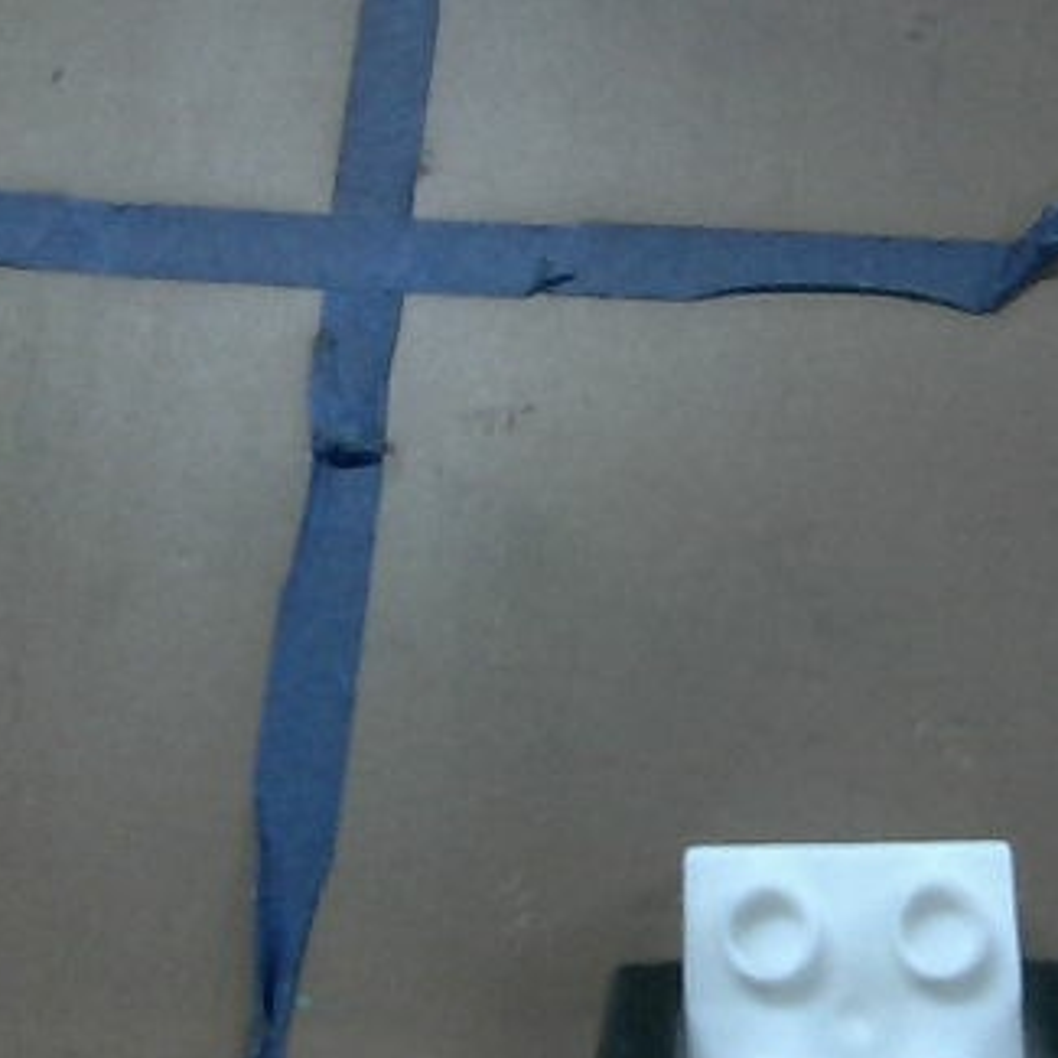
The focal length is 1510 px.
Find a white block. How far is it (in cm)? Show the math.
Location: (854, 1043)
Endpoints: (688, 1026), (1020, 1020)
Size in pixels = sqrt((1020 - 688)**2 + (1026 - 1020)**2) = 332 px
Actual size ~ 3.1 cm
Distance = focal length * actual size / size in pixels = 1510 * 3.1 / 332 = 14.1 cm
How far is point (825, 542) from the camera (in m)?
0.18
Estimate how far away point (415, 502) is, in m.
0.18
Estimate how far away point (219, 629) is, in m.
0.17
